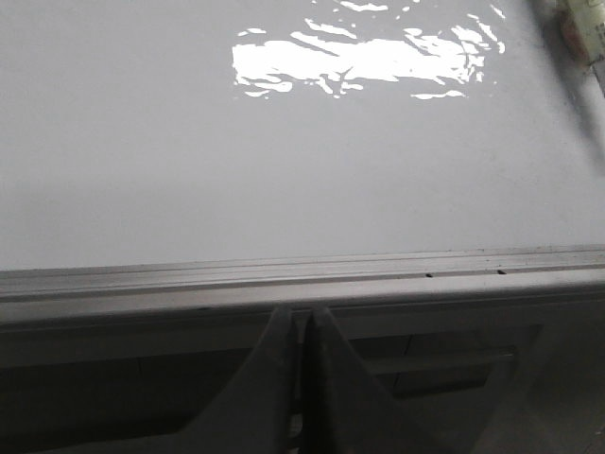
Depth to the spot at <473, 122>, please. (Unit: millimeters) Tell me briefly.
Close to 211 mm.
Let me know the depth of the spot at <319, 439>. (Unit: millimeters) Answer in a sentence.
It's roughly 81 mm from the lens.
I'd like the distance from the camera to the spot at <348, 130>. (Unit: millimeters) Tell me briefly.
200 mm or so.
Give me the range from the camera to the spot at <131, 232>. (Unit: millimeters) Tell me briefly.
Looks like 178 mm.
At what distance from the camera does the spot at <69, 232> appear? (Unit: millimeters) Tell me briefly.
175 mm.
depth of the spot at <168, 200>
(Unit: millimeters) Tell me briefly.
About 183 mm.
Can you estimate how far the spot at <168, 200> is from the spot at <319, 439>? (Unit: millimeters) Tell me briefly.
Straight line: 123 mm.
